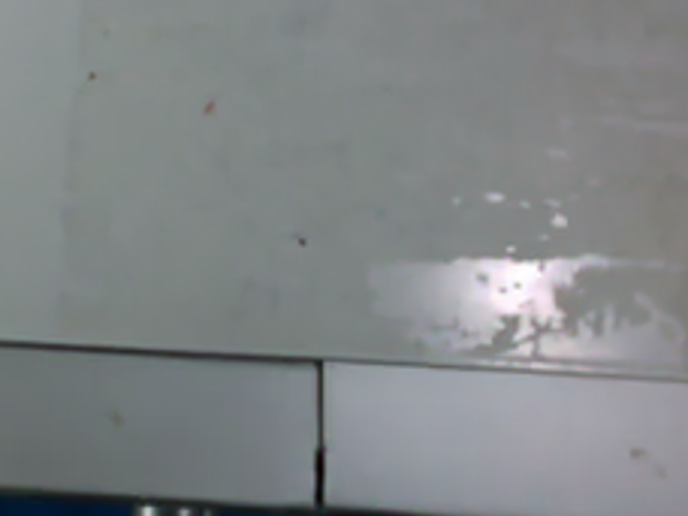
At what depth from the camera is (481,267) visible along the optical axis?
0.217 metres

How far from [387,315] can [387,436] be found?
18 millimetres

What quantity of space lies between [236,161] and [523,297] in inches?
1.93

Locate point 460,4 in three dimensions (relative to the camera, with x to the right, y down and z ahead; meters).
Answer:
(0.018, -0.041, 0.224)

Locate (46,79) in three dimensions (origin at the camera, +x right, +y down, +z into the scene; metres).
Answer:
(-0.048, -0.029, 0.216)

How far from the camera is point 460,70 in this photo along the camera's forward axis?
0.222m

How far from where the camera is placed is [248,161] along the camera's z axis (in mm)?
216

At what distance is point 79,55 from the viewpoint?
21.7 centimetres

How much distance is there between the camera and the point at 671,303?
0.218m

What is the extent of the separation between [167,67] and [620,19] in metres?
0.072

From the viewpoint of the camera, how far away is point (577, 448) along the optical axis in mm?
213

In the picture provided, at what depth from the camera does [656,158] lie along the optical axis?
22.2 cm

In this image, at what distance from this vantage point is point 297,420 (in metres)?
0.211

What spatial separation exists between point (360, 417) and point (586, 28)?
0.072 meters

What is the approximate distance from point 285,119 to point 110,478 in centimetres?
6.3

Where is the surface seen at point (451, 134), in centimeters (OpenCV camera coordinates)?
(1.7, -2.0, 22.0)

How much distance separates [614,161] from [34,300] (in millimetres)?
93

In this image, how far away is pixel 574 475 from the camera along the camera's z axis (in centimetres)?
21.3
